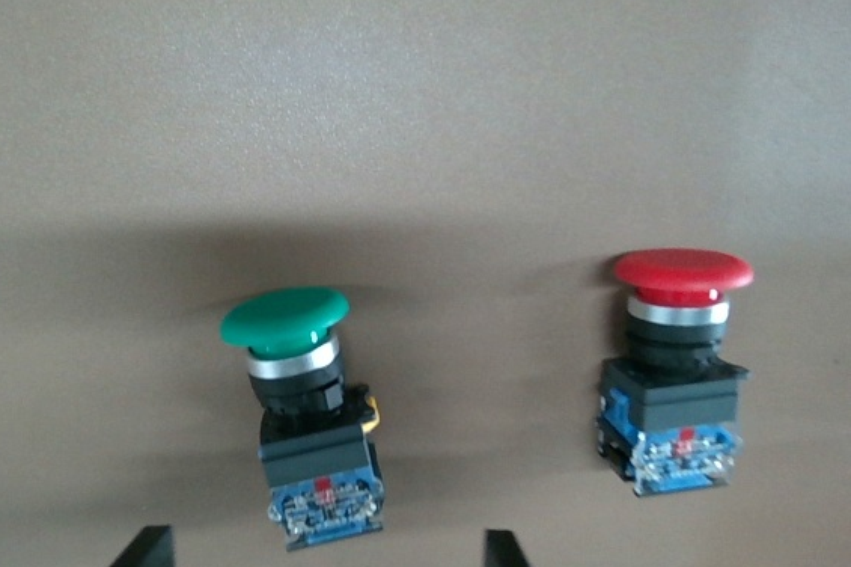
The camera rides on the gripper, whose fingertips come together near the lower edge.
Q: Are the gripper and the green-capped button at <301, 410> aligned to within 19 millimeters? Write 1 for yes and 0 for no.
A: 0
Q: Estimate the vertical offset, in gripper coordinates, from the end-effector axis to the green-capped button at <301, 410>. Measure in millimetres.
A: 35 up
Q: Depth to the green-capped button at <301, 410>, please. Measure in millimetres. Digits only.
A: 180
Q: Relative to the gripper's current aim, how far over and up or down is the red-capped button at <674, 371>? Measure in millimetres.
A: 108 to the right, 46 up
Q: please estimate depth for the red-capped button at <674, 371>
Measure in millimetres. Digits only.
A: 187
